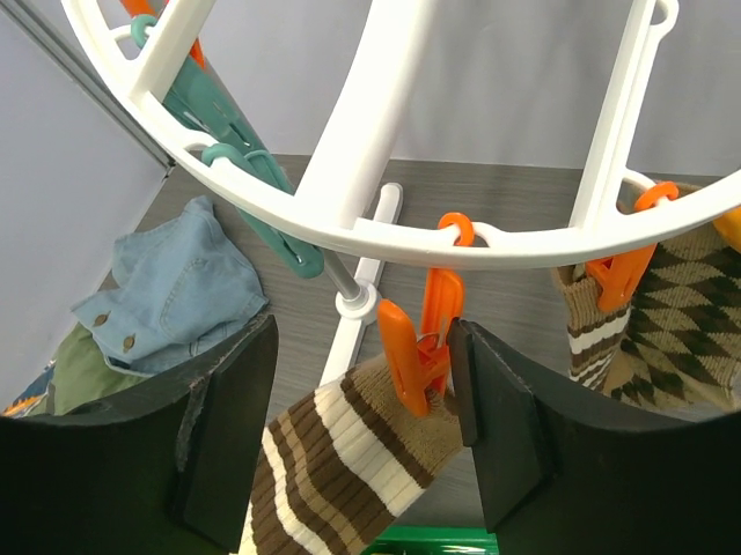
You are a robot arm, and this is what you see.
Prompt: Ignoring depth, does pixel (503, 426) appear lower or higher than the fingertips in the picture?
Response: lower

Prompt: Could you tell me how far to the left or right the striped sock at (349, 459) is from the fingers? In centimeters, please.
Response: 0.6 to the left

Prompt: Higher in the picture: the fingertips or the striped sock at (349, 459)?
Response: the fingertips

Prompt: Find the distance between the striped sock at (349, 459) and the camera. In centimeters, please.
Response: 17.6

